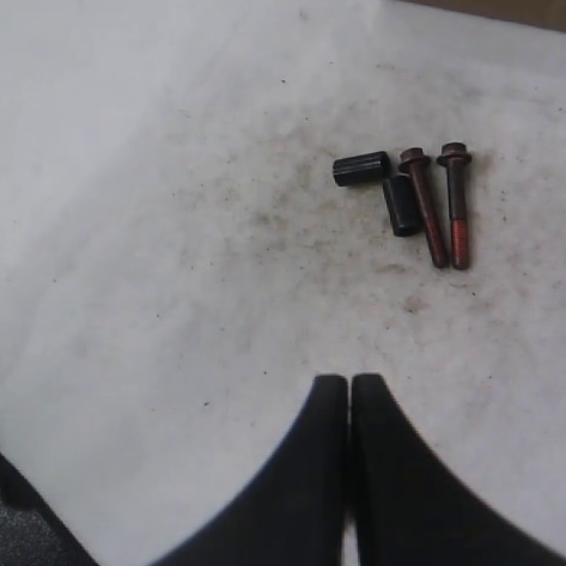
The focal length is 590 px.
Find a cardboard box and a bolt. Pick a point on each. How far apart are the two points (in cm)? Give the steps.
Cardboard box: at (561, 11), depth ~ 33.0 cm
Bolt: at (413, 165), depth ~ 35.4 cm
Difference in the image plane ~ 11.4 cm
Depth difference = 35.4 - 33.0 = 2.4 cm
Straight-line distance = sqrt(difference in the image plane**2 + depth difference**2) = sqrt(11.4**2 + 2.4**2) = 11.6 cm
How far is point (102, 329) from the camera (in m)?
0.45
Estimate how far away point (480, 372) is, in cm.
31.6
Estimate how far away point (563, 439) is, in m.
0.29
